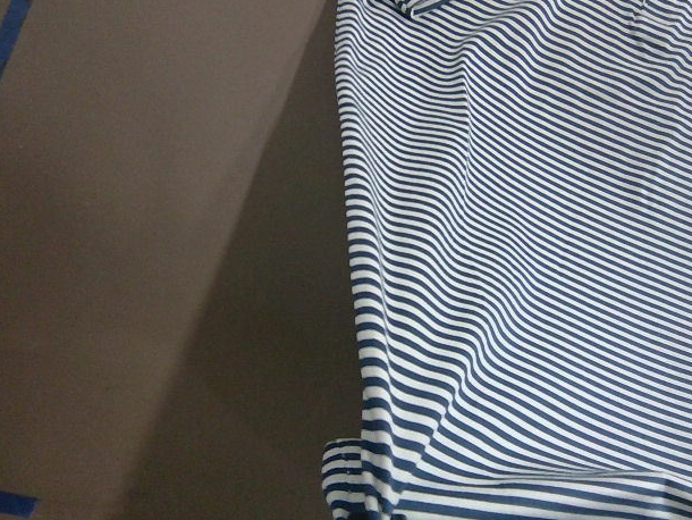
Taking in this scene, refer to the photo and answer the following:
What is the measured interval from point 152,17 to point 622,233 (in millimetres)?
314

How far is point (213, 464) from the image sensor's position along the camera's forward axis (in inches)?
10.31

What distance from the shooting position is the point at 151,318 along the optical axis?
10.68 inches

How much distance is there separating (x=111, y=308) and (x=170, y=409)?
60mm

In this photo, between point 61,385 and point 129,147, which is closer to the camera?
point 61,385

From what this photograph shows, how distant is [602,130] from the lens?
1.196 ft

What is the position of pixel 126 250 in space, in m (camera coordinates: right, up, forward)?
(-0.115, 0.005, 0.276)

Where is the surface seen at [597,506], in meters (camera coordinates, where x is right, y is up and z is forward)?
(0.101, -0.100, 0.213)

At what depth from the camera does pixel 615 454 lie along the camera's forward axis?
0.874ft

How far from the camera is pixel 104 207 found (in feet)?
0.91

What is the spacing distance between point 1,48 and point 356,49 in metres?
0.20

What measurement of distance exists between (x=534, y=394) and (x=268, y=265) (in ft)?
0.51

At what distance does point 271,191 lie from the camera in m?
0.30

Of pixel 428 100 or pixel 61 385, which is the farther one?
pixel 428 100

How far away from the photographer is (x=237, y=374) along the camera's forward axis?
274 millimetres

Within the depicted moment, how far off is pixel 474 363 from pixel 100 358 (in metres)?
0.18

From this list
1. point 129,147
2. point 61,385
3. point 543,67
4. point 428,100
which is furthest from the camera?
point 543,67

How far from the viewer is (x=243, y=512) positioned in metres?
0.26

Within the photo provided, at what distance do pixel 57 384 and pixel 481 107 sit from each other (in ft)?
0.95

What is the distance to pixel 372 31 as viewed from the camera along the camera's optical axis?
0.33m

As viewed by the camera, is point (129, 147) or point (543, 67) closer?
point (129, 147)

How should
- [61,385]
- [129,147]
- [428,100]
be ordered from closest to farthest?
[61,385] < [129,147] < [428,100]

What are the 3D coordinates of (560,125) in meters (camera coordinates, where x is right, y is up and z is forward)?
(0.146, 0.091, 0.359)
